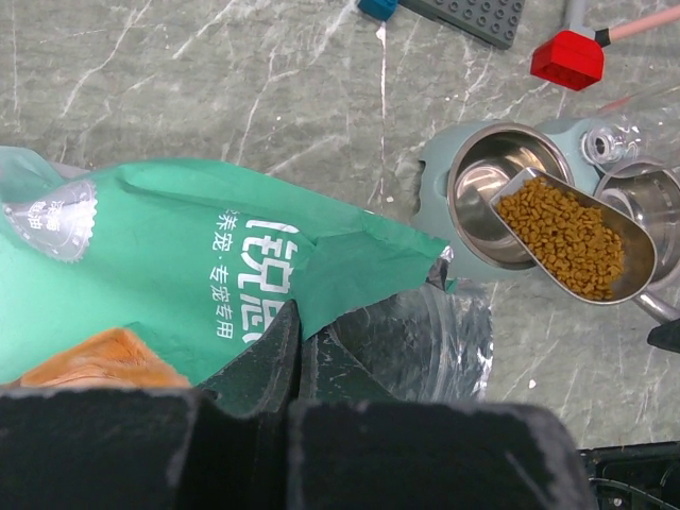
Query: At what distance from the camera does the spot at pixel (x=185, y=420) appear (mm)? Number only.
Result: 34
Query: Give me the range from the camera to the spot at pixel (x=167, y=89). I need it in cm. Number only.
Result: 38.9
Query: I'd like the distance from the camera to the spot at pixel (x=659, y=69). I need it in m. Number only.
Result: 0.546
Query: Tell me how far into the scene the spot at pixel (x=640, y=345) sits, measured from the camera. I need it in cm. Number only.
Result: 52.4
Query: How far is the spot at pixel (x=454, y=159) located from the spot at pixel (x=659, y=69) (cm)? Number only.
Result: 33.7
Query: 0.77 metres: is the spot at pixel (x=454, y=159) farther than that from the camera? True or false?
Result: False
